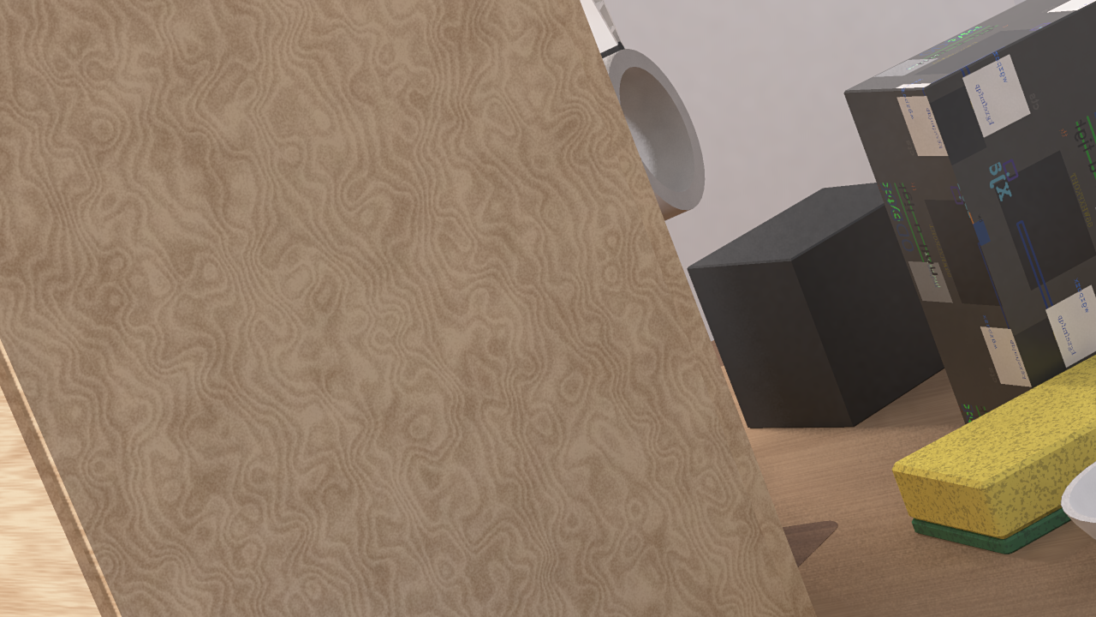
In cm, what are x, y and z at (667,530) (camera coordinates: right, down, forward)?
(4.1, 7.7, 111.2)

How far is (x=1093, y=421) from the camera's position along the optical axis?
1207 millimetres

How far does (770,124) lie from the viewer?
4.787m

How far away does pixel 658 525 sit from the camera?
1110 mm

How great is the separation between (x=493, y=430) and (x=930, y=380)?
41.9cm

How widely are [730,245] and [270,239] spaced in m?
0.480

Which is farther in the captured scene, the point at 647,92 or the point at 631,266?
the point at 647,92

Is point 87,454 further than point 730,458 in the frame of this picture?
No

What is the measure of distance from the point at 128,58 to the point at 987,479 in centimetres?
38.0

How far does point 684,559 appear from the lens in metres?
1.116

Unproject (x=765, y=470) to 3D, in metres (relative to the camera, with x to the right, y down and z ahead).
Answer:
(0.095, 0.071, 1.407)

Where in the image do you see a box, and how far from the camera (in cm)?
(817, 314), 140.6 cm

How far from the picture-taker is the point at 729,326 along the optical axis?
1453mm

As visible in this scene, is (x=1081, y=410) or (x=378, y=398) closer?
(x=378, y=398)

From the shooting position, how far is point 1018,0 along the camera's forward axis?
441.6 centimetres

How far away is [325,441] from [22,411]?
10.6 centimetres

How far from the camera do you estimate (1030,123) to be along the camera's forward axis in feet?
4.179

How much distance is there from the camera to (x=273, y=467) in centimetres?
101.3
